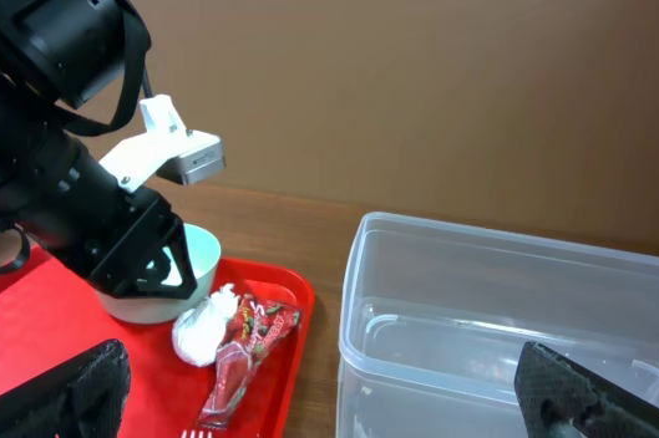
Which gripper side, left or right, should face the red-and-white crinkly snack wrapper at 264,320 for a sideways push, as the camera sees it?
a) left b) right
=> a)
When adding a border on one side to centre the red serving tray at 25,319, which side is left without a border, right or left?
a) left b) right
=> b)
